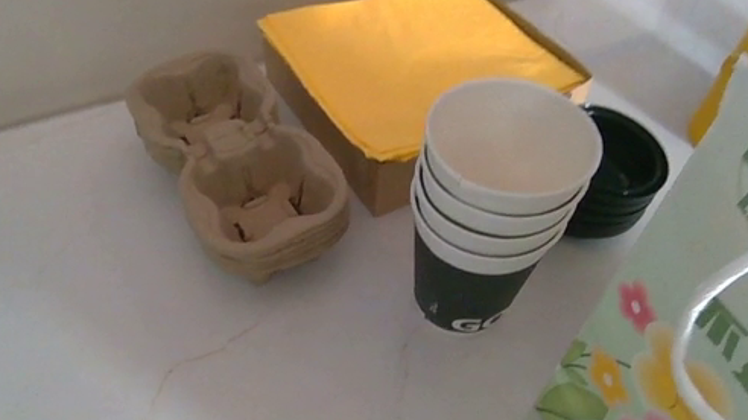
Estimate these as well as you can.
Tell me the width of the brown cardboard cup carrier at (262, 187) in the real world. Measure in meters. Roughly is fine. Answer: Something like 0.10m.
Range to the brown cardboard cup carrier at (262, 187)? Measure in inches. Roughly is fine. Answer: 18in from the camera.
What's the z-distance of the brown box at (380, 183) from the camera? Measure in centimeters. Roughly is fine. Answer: 44cm or so.
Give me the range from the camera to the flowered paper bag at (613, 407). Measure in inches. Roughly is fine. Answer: Somewhere near 12in.
